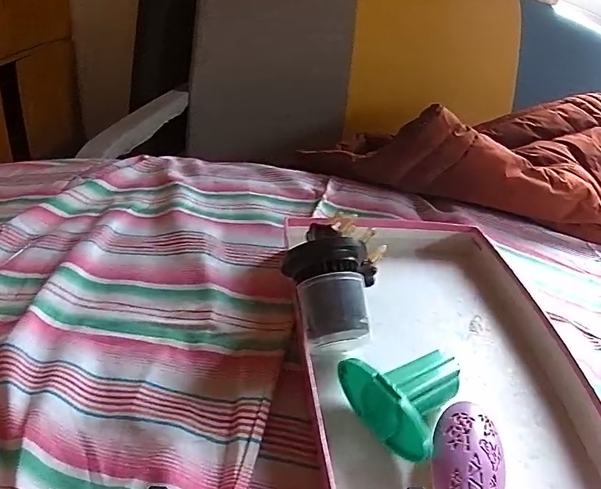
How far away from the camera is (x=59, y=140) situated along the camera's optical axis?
1283 millimetres

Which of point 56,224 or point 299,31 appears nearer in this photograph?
point 56,224

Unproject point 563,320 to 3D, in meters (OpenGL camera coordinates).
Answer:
(0.235, -0.054, -0.358)

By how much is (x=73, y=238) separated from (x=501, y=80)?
3.114 ft

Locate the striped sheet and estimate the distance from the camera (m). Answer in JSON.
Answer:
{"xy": [13, 389], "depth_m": 0.248}

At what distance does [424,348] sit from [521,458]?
106 mm

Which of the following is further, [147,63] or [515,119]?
[147,63]

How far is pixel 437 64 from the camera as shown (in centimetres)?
97.0

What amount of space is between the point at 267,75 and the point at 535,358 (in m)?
0.91

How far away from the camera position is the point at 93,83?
53.85 inches

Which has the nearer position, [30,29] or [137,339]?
[137,339]

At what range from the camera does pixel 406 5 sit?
0.95 m

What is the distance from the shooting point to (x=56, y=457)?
21.5cm

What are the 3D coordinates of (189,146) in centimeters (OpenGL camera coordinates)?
(-27.4, 26.0, -112.6)

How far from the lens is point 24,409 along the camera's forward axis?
0.24 meters

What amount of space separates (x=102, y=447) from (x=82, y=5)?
1490 millimetres

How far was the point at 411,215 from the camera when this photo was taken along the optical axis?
505 mm

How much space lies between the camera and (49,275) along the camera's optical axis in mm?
376
